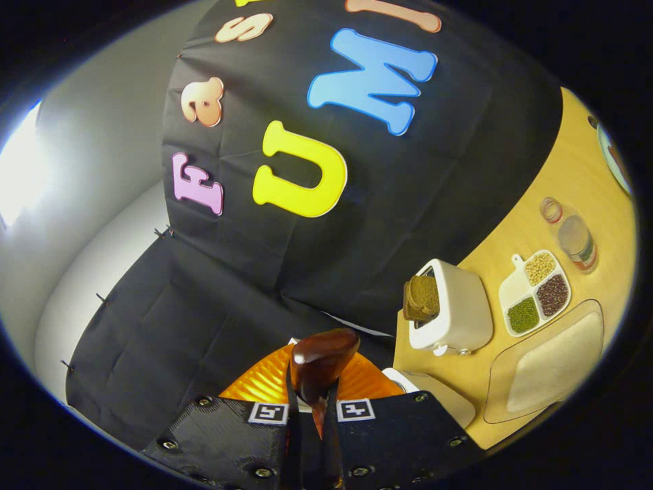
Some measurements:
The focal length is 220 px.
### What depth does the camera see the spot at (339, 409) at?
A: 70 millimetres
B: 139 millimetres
A

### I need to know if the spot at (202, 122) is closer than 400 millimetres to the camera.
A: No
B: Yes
A

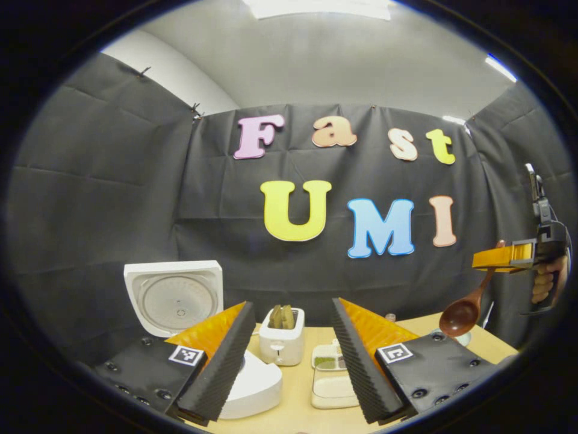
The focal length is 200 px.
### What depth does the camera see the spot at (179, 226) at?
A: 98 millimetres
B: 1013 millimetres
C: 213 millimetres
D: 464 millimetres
B

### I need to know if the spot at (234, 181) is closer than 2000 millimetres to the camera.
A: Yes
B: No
A

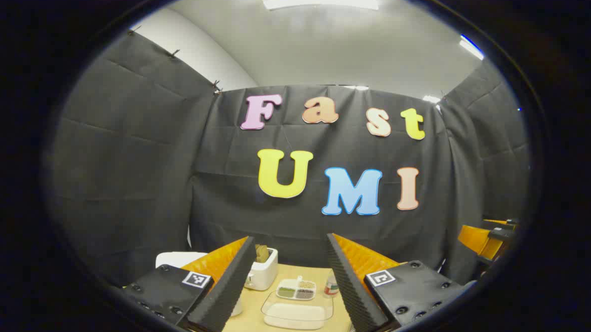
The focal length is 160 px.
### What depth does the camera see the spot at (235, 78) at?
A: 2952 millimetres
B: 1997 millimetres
B

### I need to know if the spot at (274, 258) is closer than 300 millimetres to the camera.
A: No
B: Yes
A

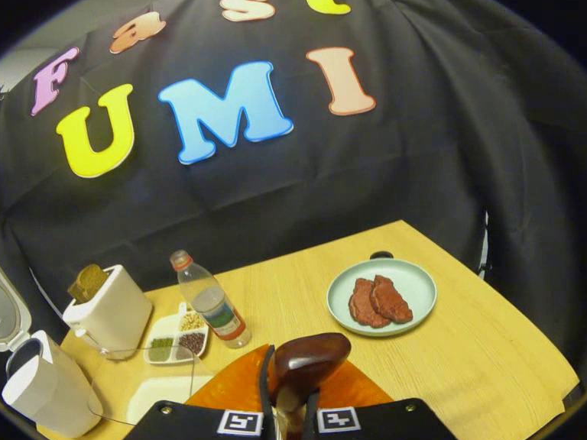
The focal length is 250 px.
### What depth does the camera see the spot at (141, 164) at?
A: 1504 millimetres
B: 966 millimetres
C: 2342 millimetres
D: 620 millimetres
D

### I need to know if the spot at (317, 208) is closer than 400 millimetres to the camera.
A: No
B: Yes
A

